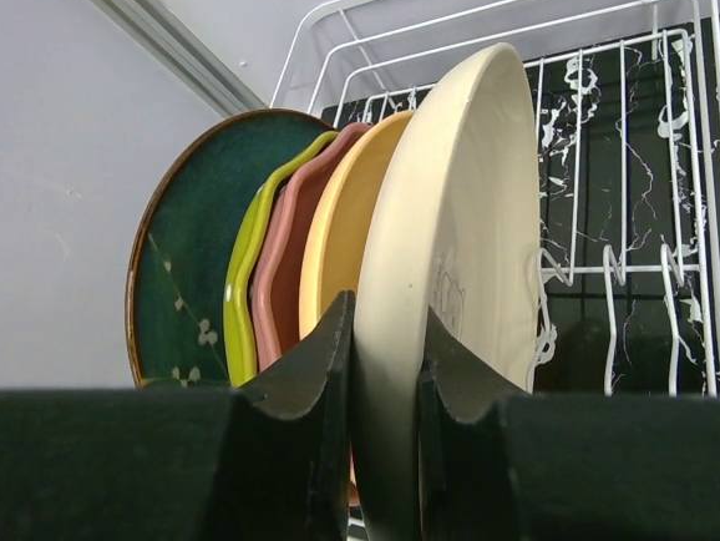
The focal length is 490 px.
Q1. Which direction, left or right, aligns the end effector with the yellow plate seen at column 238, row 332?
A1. Left

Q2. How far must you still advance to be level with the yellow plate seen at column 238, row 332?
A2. Approx. 1.7 cm

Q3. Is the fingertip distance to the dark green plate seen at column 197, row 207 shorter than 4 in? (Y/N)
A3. N

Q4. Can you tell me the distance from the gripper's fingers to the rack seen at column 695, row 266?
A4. Approx. 24.3 cm

